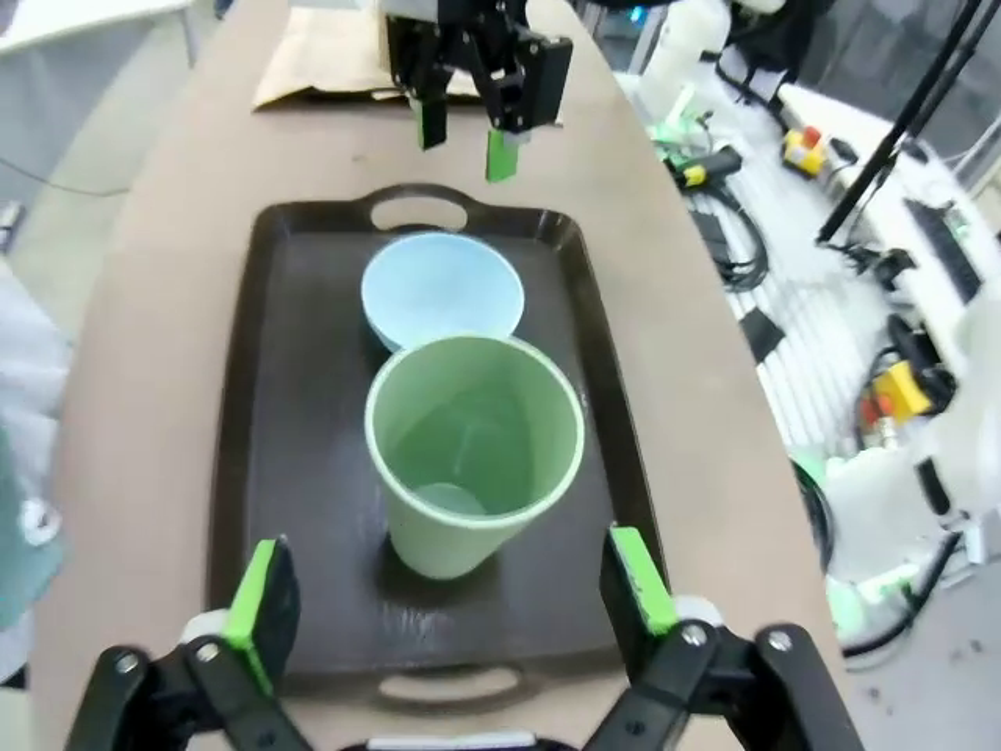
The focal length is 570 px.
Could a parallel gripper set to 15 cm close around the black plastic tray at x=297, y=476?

no

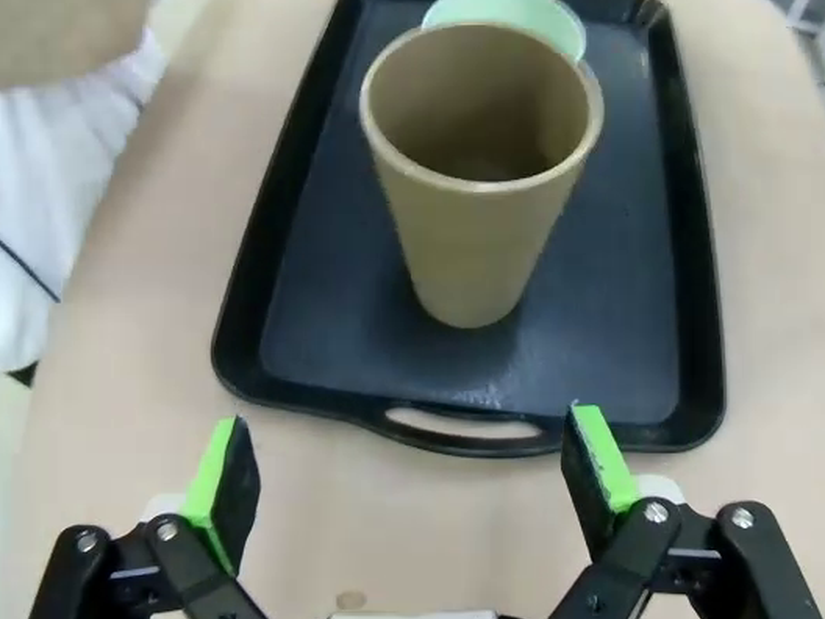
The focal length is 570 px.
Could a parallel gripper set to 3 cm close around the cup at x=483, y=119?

no

